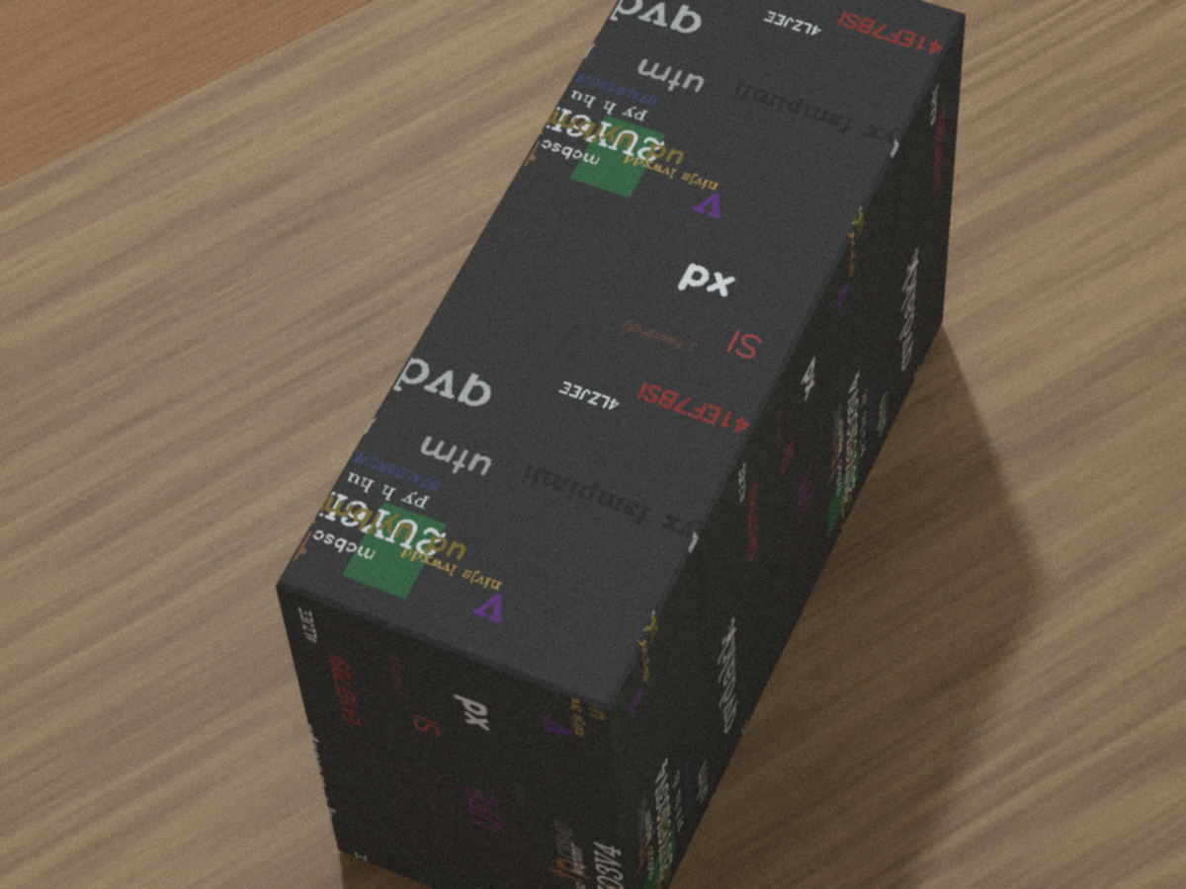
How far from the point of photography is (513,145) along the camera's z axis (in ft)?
2.363

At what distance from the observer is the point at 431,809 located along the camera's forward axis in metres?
0.592

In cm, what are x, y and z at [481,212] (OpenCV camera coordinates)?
(-2.4, -5.0, 71.1)

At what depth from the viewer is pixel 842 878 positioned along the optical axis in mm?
620

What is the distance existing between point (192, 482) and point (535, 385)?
13.3cm

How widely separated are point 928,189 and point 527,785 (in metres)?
0.145

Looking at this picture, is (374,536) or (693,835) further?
(693,835)

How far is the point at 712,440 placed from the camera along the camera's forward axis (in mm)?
558

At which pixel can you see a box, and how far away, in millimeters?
(629, 443), 558 millimeters

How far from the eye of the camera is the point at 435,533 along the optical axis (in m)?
0.550

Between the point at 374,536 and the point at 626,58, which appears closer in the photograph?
the point at 374,536

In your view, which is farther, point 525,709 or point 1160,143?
point 1160,143

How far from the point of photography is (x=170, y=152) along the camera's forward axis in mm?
723

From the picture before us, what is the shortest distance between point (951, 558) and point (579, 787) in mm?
128

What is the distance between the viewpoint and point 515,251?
1.908ft

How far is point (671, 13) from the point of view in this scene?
24.02 inches

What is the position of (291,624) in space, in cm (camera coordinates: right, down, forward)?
(-5.1, 3.0, 55.6)

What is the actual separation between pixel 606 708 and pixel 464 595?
0.032m
